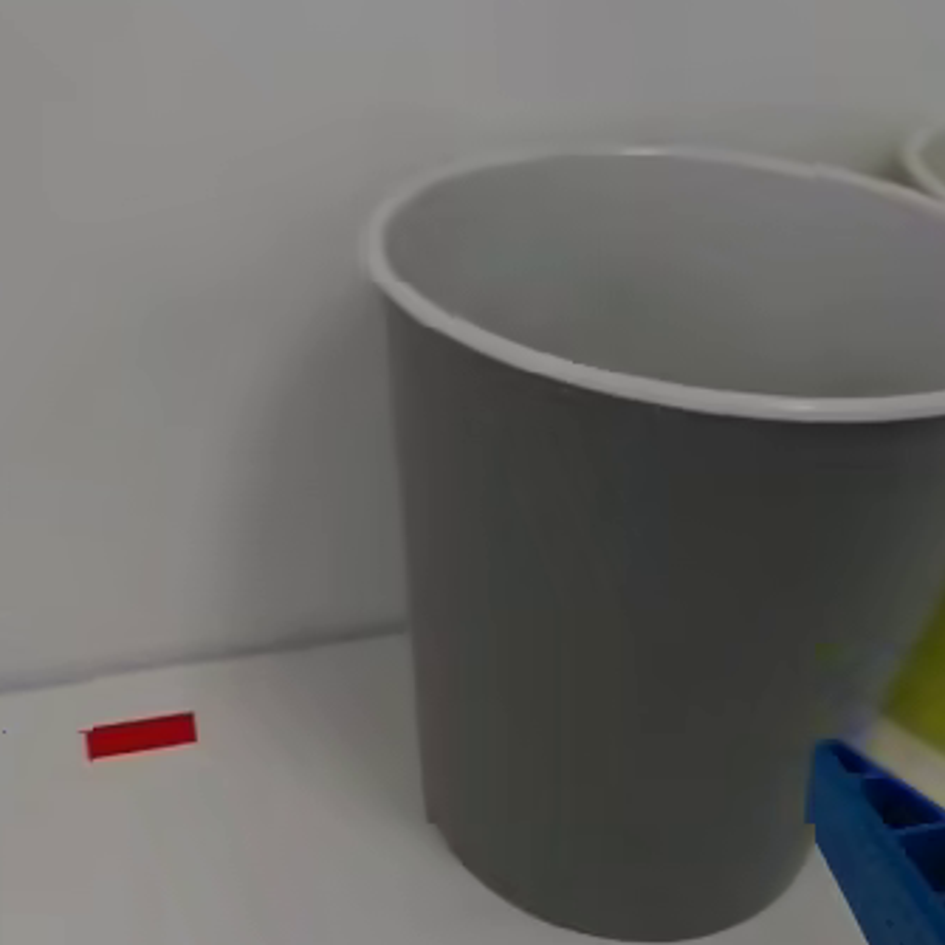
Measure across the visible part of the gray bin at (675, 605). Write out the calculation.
Physical size ≈ 26.7 cm
Edges: (711, 157), (790, 881)
Apparent size = √((790 - 711)² + (881 - 157)²) = 728 px
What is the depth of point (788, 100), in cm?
44.9
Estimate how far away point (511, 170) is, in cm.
39.3
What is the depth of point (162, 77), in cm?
38.1
